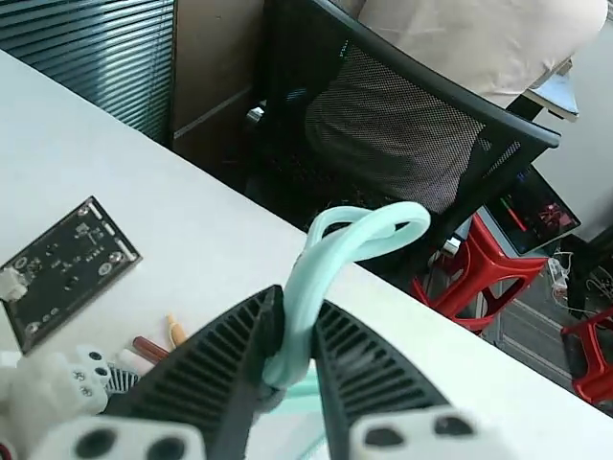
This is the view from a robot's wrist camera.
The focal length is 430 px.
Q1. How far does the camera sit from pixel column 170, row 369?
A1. About 9.6 centimeters.

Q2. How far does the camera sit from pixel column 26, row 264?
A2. About 42.3 centimeters.

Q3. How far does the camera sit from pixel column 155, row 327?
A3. About 43.0 centimeters.

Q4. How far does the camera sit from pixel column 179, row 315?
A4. About 44.7 centimeters.

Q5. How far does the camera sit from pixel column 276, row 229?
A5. About 57.3 centimeters.

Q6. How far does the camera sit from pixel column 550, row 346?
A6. About 172.0 centimeters.

